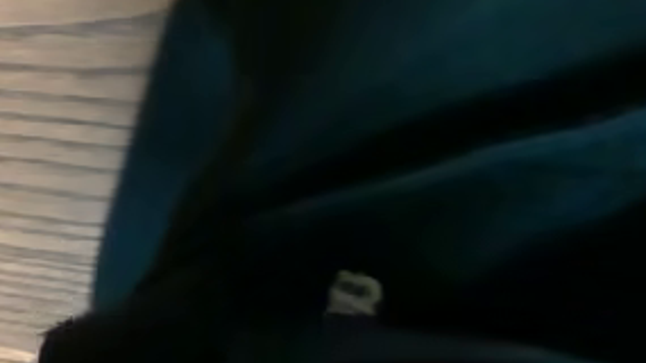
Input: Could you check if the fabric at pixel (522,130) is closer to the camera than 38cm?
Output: yes
